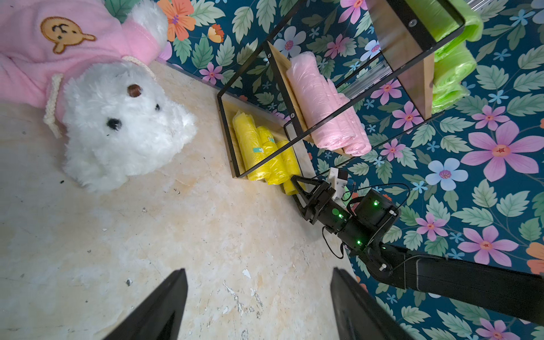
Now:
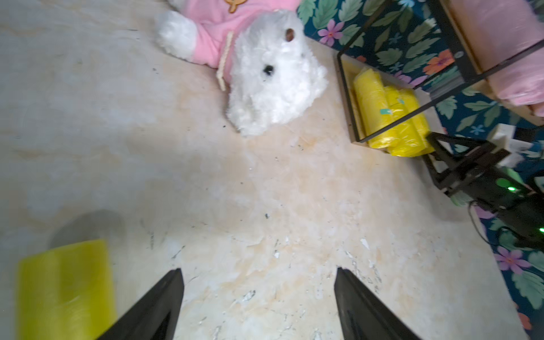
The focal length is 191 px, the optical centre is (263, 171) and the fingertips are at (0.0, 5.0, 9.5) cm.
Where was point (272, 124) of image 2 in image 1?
[130, 176]
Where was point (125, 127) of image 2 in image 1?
out of view
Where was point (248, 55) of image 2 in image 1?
[83, 105]
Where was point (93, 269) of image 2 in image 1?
out of view
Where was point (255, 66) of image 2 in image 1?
[94, 118]
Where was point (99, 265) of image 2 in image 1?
out of view
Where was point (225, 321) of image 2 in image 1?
out of view
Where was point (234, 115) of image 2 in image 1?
[75, 168]
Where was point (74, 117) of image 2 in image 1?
out of view
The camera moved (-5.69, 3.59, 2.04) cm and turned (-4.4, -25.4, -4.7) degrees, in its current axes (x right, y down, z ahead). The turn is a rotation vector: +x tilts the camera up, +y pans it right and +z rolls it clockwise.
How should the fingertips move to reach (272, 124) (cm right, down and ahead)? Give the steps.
In image 1: (130, 176)
Lens distortion: small
Corrected for the turn = (130, 176) rotated by (4.4, 25.4, 4.7) degrees = (232, 156)
Parallax in x = 232 - 272 = -40 px
Pixels from centre = 232 - 263 = -31 px
Depth = (focal length * move right - pixels from centre * move ahead) / parallax = (191 * (-5.69) - (-31) * 2.04) / (-40) = (-1086.79 - (-63.24)) / (-40) = -1023.55 / (-40) = 25.6 cm
Right of the camera: about 1.2 cm
Down from the camera: about -6.0 cm
Offset = (right, down, depth) - fingertips = (1.2, -6.0, 25.6) - (0.0, 5.0, 9.5) = (1.2, -11.0, 16.1) cm
If I closed now, would that point be between the fingertips? no
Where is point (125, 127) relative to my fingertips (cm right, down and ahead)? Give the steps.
In image 1: out of view, so can't triangulate
Depth: about 21.0 cm
Right of the camera: about -15.1 cm
Down from the camera: about -4.5 cm
Offset = (right, down, depth) - fingertips = (-15.1, -4.5, 21.0) - (0.0, 5.0, 9.5) = (-15.1, -9.5, 11.5) cm
If I closed now, would that point be between the fingertips? no
